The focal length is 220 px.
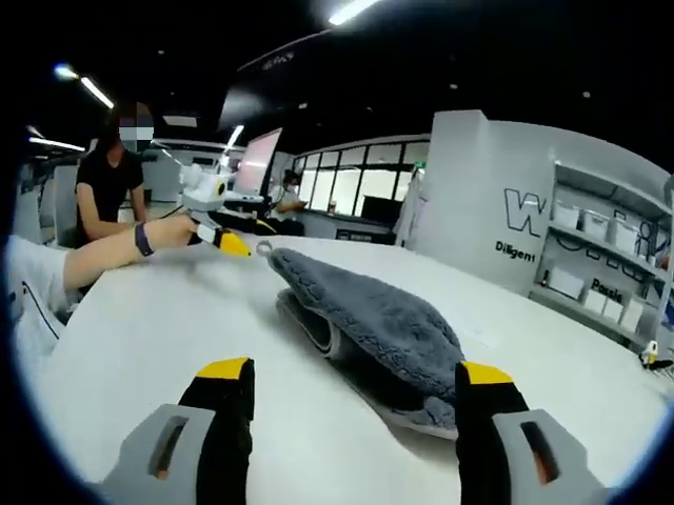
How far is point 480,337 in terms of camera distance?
0.32 meters

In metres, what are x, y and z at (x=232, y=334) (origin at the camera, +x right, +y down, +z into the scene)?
(-0.128, 0.078, 0.211)

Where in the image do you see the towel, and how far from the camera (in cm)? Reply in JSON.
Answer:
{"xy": [362, 321], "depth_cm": 19.7}

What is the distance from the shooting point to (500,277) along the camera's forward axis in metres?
2.06

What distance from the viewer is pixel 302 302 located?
0.25 metres

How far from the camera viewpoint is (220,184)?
1.029 feet

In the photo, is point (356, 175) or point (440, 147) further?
point (356, 175)

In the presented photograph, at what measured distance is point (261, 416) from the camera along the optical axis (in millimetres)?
126

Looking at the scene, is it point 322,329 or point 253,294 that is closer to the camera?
point 322,329

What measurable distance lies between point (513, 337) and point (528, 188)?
2358 millimetres

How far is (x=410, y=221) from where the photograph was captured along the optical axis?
2.52m

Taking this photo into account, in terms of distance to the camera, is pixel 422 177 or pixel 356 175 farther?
pixel 356 175

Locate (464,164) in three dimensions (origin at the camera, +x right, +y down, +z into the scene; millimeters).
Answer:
(1375, -1173, 2217)

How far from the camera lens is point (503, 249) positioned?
2025 millimetres

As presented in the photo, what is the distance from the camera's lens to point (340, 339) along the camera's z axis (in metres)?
0.20

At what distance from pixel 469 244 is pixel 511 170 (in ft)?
3.40

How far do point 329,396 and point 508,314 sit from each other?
1.686 ft
